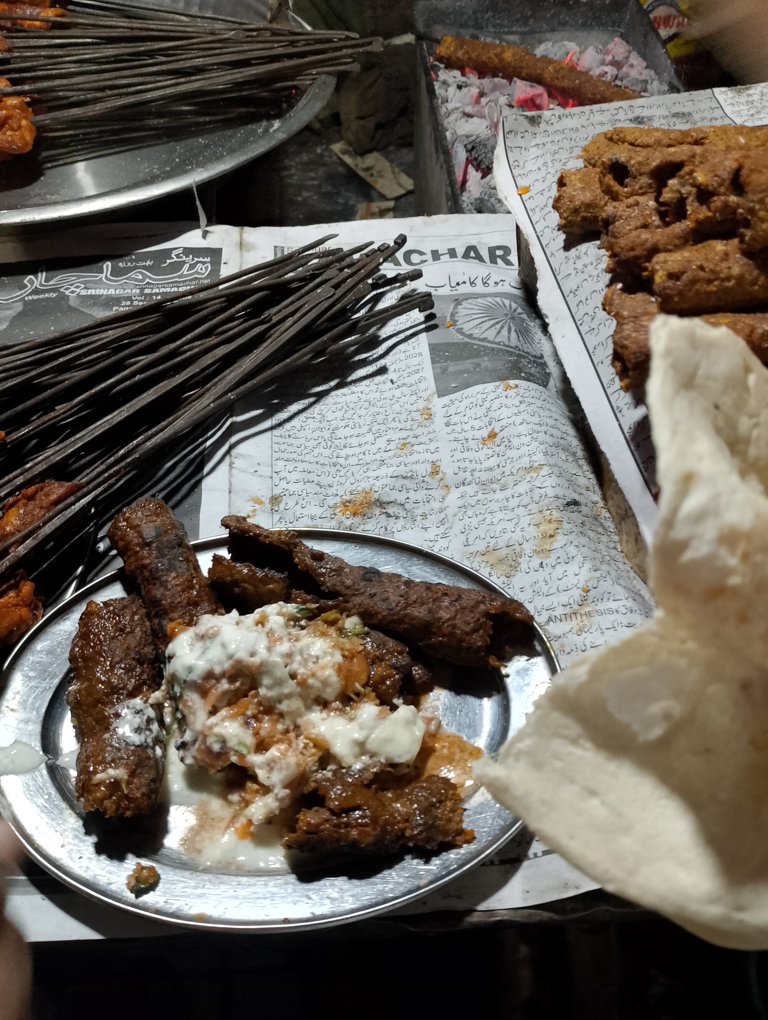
The spot at column 284, row 488 — depth?
Answer:
475 millimetres
Are the camera and the browned kebab piece at column 393, row 599 separated by more than 200 millimetres? Return a boolean.
Answer:
true
Tell me the distance between the browned kebab piece at column 393, row 599 and the spot at column 469, row 606.
Answer:
30 millimetres
What's the camera depth reading for the spot at column 267, row 495?
Answer:
472 millimetres
i need the depth for the spot at column 557, row 443
Answer:
481 millimetres
Guess how far the spot at column 469, row 606 is from the lens.
Answer:
378 millimetres
